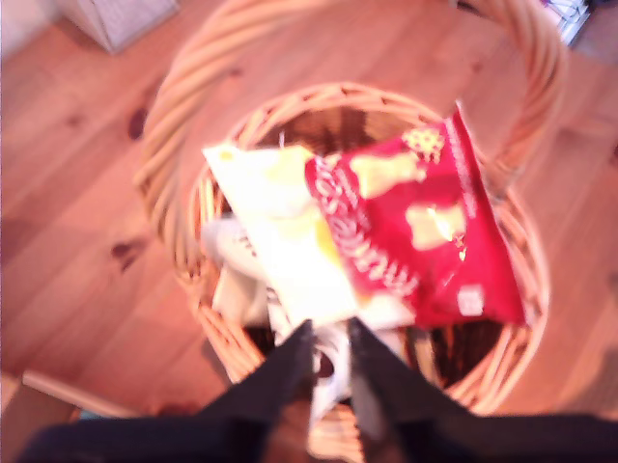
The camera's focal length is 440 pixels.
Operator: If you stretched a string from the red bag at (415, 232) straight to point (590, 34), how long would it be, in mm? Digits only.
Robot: 375
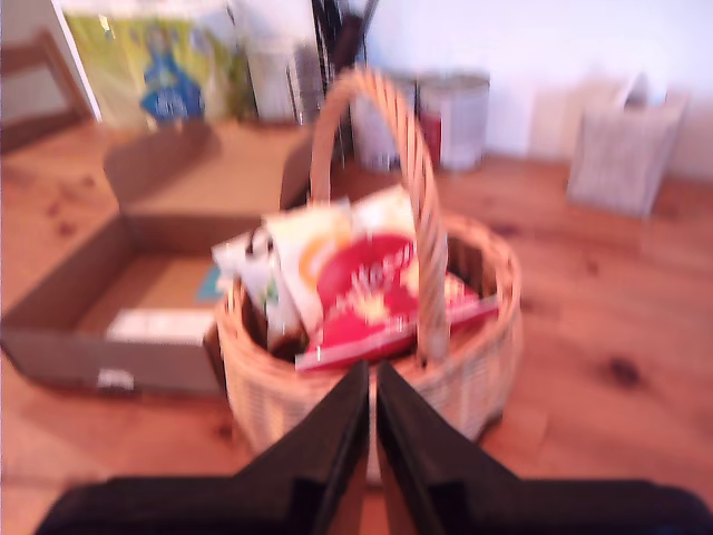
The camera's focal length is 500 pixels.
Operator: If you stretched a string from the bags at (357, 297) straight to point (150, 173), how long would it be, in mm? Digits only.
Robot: 433
